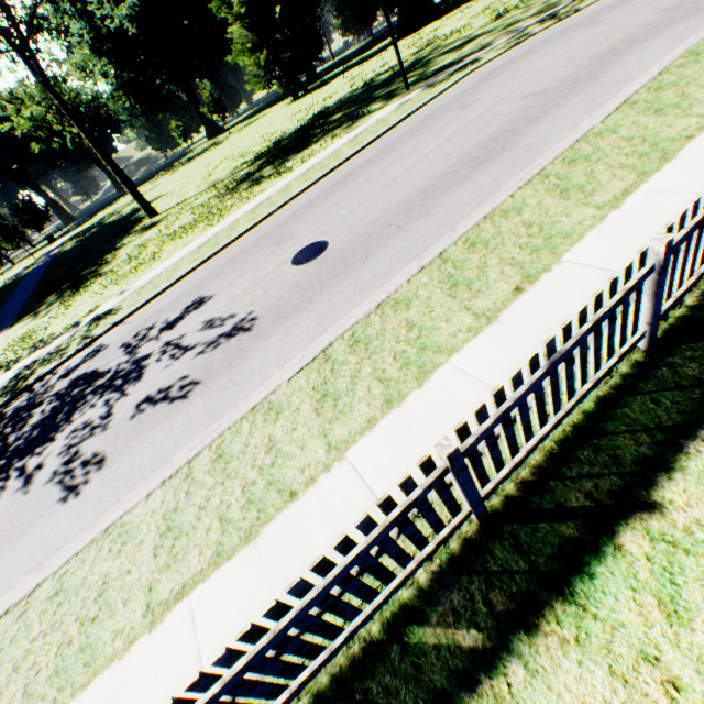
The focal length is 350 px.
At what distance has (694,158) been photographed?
5184mm

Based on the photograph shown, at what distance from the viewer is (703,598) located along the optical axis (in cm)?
235

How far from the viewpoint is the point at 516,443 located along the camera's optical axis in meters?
3.11

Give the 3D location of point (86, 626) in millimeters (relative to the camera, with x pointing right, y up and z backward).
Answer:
(-3137, -3241, -4156)

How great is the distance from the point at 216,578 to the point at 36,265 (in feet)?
176

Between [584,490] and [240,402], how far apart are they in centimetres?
498

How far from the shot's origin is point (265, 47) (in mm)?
42000

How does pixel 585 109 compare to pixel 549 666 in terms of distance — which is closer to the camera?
pixel 549 666

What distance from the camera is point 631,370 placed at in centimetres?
358

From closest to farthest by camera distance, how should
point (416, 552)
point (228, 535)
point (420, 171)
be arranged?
point (416, 552)
point (228, 535)
point (420, 171)

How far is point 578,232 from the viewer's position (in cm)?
516

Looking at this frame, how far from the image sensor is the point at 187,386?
7.18 metres

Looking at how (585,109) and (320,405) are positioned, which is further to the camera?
(585,109)

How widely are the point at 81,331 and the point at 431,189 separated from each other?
43.2ft

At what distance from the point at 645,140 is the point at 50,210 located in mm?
88132

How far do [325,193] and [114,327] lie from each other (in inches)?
337

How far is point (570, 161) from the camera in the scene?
260 inches

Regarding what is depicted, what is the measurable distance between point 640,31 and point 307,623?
15.5 meters

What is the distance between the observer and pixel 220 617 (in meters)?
3.55

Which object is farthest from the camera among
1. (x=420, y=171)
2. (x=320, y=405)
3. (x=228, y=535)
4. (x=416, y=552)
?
(x=420, y=171)

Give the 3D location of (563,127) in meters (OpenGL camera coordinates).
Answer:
(4.77, 5.06, -7.92)

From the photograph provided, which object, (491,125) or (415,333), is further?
(491,125)

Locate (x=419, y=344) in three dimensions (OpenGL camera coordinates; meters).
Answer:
(0.96, 0.10, -4.98)
